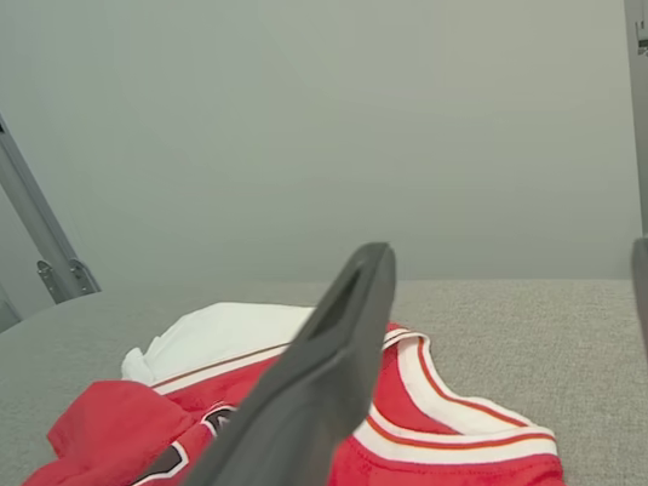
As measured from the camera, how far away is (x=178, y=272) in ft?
3.597

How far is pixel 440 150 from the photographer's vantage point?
756mm

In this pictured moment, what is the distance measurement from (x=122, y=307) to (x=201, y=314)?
172 millimetres

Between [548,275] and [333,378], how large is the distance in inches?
29.40

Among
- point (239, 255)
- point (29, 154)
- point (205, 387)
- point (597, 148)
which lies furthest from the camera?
point (29, 154)

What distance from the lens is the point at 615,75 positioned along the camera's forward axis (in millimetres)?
605

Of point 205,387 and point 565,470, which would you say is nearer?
point 565,470

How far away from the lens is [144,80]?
3.029 ft

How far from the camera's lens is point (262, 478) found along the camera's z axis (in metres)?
0.070

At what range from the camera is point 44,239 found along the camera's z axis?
1.181 m

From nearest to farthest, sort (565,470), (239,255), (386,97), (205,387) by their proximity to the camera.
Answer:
(565,470) < (205,387) < (386,97) < (239,255)

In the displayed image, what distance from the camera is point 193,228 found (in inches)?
40.63

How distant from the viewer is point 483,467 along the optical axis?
28.8 cm

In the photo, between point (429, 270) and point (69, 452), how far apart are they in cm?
55.5

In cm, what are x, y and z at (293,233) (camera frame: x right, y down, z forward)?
(-4.2, -1.4, 94.2)

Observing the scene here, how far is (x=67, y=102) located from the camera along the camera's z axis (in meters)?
1.014

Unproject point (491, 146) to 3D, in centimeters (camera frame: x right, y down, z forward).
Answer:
(20.4, -12.1, 71.9)

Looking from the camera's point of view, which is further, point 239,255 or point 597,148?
point 239,255

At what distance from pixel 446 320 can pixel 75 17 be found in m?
0.745

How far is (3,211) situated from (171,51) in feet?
1.471

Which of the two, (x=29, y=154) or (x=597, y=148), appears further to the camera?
(x=29, y=154)

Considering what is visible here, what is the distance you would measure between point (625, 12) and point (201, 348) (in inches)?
20.52

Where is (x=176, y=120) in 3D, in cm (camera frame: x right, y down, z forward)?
(-20.6, -17.7, 93.4)
